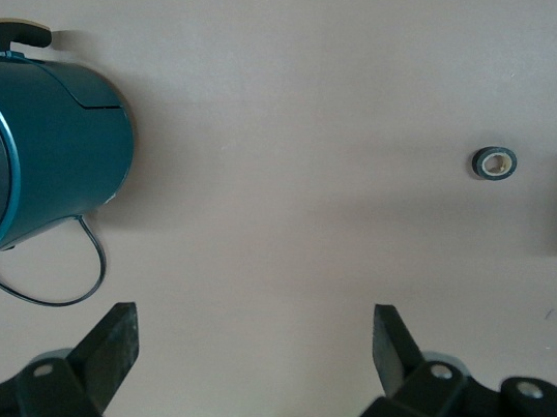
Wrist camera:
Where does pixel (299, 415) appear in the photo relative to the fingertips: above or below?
below
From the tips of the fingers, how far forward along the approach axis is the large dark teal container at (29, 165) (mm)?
around 234 mm
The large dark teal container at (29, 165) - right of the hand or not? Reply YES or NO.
NO
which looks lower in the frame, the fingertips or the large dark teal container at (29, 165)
the fingertips
